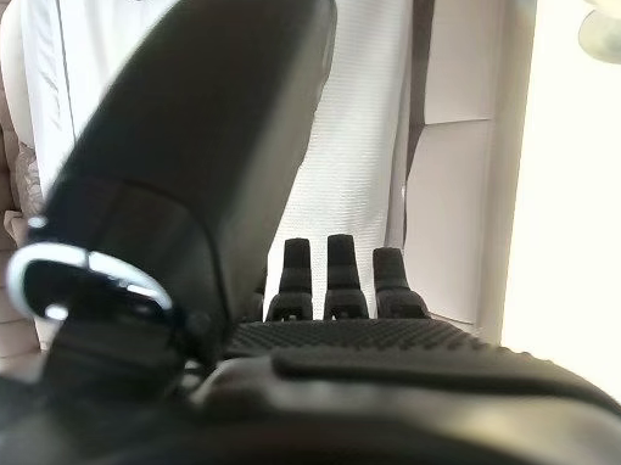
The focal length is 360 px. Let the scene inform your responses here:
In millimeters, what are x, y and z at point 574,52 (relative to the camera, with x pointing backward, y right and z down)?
(-486, 334, -229)

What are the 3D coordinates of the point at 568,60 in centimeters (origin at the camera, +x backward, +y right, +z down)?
(-49.3, 33.0, -22.2)

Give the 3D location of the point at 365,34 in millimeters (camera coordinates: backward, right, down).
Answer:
(-351, 52, -187)

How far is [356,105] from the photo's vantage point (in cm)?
37.1

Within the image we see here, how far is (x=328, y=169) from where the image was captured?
15.23 inches

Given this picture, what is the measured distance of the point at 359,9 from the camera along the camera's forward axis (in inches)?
13.51

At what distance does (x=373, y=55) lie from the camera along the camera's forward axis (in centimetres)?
35.8

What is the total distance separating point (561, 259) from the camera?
59.6 centimetres

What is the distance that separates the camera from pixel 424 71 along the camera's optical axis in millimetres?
388

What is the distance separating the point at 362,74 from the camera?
362mm

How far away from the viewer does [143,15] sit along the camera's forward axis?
45.3cm

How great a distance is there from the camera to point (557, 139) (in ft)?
1.750
